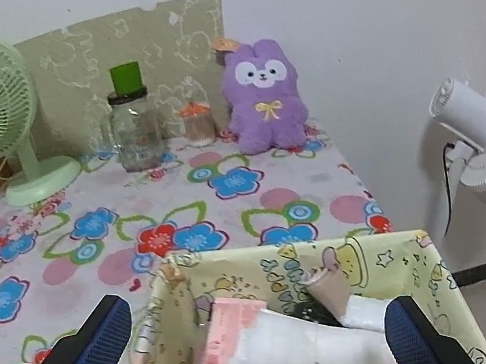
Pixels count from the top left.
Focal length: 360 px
Question: Would it be wrong to deny that the pink packet seen at (222, 342) is to the left of the green cap seen at (126, 79), from the camera's perspective?
1. yes
2. no
Answer: 2. no

Question: First claim: the green cap seen at (126, 79) is not nearer the camera than the pink packet seen at (222, 342). Second claim: the pink packet seen at (222, 342) is not nearer the camera than the green cap seen at (126, 79). Which is mistaken, the second claim or the first claim?
1. the first claim
2. the second claim
Answer: 2. the second claim

Question: If the camera may only move in a straight line, which of the orange lid seen at (193, 110) or the pink packet seen at (222, 342) is the shorter trip to bump?
1. the orange lid
2. the pink packet
Answer: 2. the pink packet

Question: In a photo editor, should I drag the green cap seen at (126, 79) left or right to bring it horizontally closer to the purple plush bunny seen at (263, 96)?
1. right
2. left
Answer: 1. right

Question: If we cropped this photo down to only its left half, would the part of the patterned green board seen at (121, 50) still be in it?
1. yes
2. no
Answer: 1. yes

